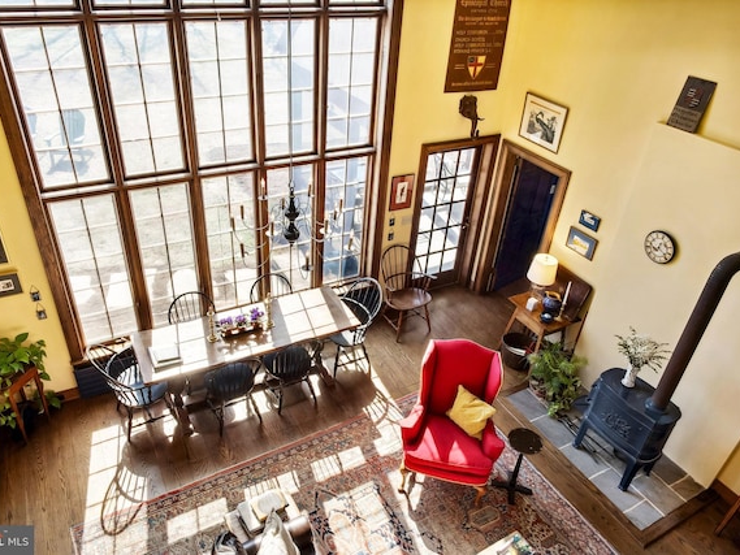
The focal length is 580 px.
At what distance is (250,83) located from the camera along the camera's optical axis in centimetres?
580

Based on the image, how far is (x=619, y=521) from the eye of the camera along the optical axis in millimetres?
5604

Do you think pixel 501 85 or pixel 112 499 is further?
pixel 501 85

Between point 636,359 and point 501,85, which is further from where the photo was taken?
point 501,85

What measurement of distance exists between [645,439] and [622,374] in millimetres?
696

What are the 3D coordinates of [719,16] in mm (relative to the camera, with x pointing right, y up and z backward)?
(2976, 2224, -5000)

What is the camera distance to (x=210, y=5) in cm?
532

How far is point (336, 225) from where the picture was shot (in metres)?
7.19

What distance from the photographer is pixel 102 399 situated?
21.2ft

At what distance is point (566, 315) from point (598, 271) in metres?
0.66

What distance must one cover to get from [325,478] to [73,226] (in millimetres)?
3512

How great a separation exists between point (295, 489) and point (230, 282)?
8.25ft

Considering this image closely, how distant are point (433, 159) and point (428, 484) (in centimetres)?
392

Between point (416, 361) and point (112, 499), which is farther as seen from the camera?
point (416, 361)

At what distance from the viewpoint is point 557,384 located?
21.8 feet

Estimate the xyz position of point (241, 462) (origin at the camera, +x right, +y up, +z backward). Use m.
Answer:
(-1.30, -1.86, -5.84)

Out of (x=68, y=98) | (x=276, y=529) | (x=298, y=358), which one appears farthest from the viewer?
(x=298, y=358)

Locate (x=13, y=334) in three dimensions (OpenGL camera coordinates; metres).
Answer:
(-3.56, -0.57, -5.75)

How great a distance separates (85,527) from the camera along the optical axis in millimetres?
5157

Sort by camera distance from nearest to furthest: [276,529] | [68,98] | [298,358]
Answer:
[276,529]
[68,98]
[298,358]

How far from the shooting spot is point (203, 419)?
629 cm

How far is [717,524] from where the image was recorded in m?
5.64

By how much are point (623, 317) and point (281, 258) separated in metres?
3.93
